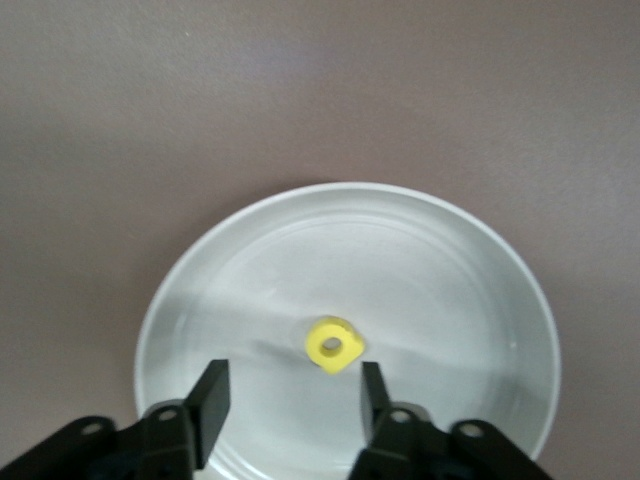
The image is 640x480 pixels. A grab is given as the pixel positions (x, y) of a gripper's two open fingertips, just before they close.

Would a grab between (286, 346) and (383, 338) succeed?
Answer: Yes

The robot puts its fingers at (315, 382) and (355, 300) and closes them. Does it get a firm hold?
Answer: No

